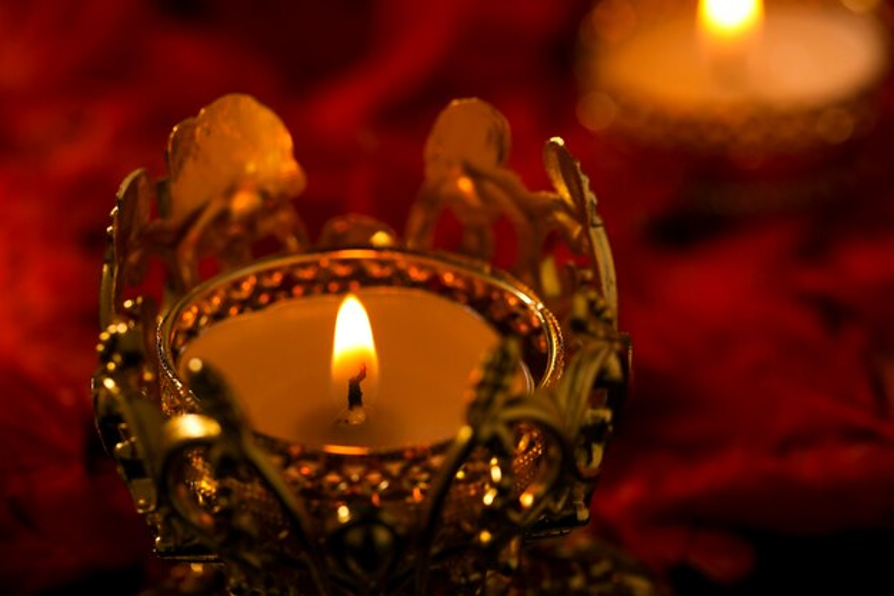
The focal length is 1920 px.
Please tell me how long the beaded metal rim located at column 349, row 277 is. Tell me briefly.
Roughly 1.6 inches at its longest.
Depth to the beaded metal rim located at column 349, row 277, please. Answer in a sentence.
The beaded metal rim located at column 349, row 277 sits about 8.5 inches away.
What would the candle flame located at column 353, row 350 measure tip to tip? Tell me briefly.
0.4 inches.
